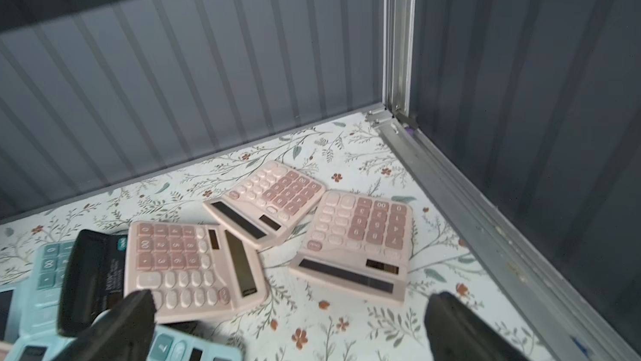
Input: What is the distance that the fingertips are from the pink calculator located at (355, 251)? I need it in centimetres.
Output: 27.0 cm away.
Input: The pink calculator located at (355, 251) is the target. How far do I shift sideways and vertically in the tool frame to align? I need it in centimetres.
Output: Move the gripper 7.3 cm to the right and 17.6 cm down.
